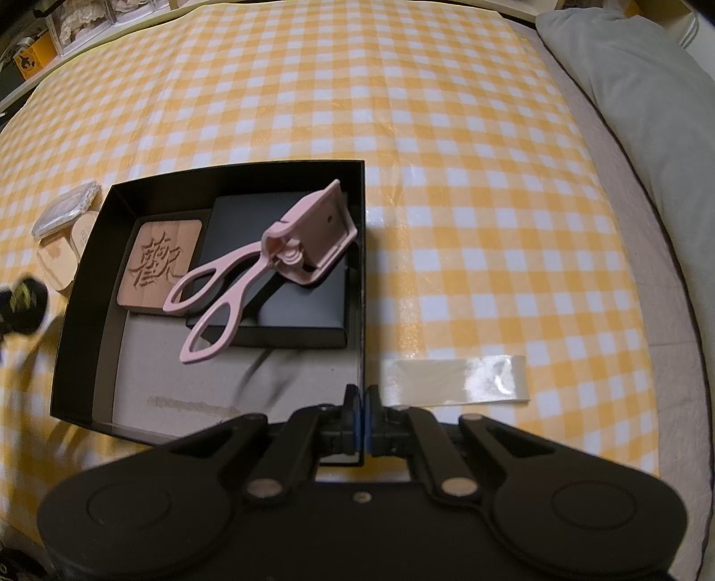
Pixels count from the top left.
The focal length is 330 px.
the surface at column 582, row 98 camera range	34.1 cm
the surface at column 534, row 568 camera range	3.3 cm
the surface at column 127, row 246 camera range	21.8 cm
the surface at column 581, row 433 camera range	20.6 cm
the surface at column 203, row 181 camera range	20.3 cm
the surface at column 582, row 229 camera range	26.6 cm
